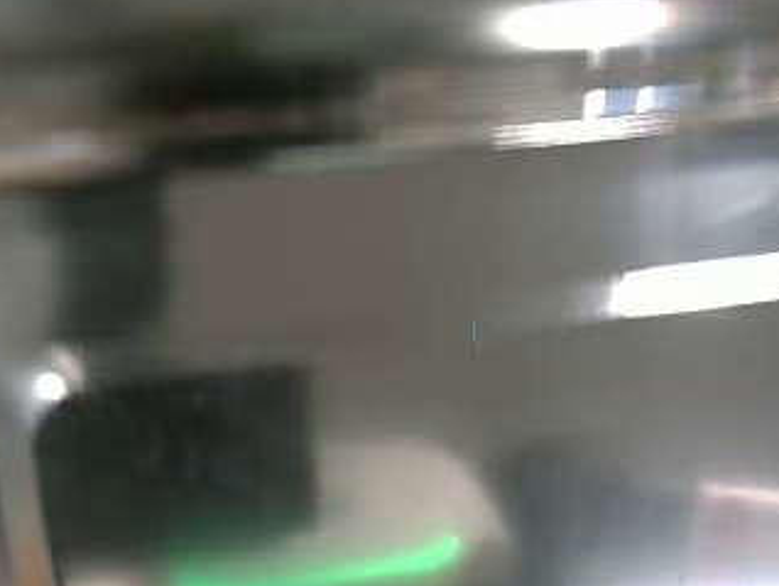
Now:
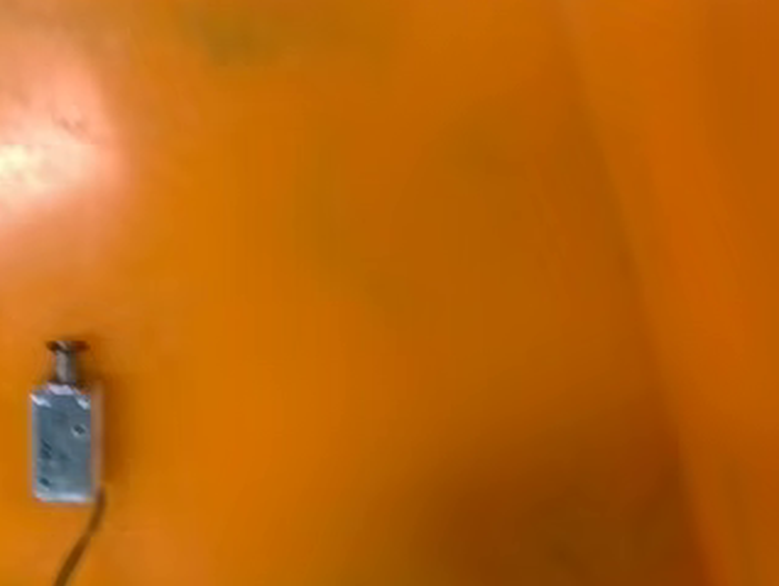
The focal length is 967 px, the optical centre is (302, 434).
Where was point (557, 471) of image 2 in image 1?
out of view
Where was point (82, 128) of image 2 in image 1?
out of view
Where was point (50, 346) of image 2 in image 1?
out of view
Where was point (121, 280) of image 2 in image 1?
out of view
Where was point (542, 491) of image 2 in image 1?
out of view
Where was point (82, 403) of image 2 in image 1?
out of view
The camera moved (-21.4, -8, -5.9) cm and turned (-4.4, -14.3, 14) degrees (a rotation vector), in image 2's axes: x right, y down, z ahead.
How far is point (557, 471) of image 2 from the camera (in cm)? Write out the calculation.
Match in image 1: out of view, so can't triangulate
Depth by eye ≈ 18.1 cm
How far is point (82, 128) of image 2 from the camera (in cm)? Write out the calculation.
Match in image 1: out of view, so can't triangulate
Depth by eye ≈ 15.9 cm
